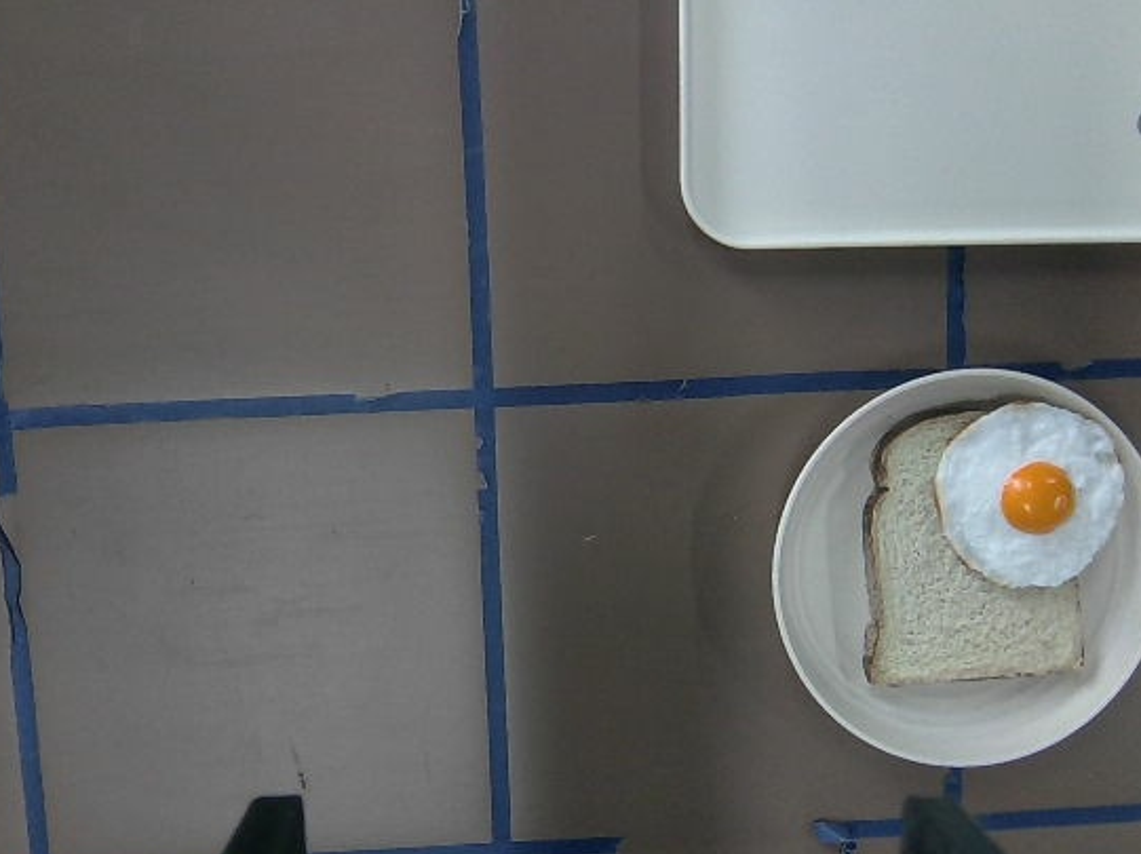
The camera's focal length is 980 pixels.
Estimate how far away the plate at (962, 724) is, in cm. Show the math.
True size: about 19.9 cm
Edge pixels: (970, 370), (970, 764)
Size in pixels = 764 - 370 = 394 px
Depth = focal length * true size / size in pixels = 980 * 19.9 / 394 = 49.5 cm
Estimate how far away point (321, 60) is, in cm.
47.4
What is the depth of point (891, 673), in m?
0.491
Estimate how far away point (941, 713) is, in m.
0.505
